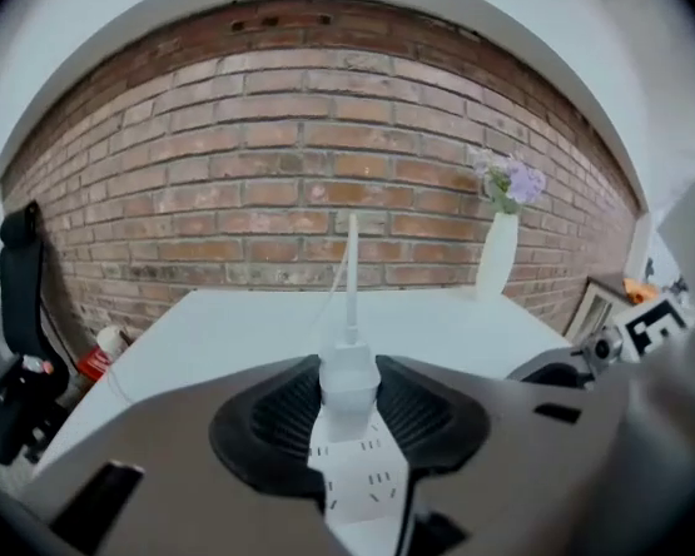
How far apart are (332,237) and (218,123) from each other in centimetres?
34.5

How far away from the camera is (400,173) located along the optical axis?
0.351 meters

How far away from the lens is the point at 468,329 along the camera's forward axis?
0.321 meters

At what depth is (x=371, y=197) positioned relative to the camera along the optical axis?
0.365 m

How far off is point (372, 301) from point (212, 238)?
0.381 meters

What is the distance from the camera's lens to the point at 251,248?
0.379 m

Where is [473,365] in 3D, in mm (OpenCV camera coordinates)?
(192, 136, 247)

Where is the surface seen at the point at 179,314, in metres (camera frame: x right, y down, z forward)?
(-0.338, 0.081, 0.308)

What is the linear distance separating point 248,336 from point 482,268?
1.639 feet

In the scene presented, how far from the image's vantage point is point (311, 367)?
3.53 inches

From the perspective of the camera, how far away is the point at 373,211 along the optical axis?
377 millimetres

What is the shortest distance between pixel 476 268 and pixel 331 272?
0.399 meters

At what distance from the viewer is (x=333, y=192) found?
35.3cm

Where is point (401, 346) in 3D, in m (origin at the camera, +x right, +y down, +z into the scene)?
(0.086, 0.110, 0.290)

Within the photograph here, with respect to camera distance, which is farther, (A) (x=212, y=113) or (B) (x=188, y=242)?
(B) (x=188, y=242)

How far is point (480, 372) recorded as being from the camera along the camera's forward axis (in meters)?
0.233

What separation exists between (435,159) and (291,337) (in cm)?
45.8

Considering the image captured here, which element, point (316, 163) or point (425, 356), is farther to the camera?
point (316, 163)

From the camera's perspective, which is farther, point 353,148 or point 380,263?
point 380,263

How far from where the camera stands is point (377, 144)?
0.323 metres

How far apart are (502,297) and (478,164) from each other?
0.347 meters
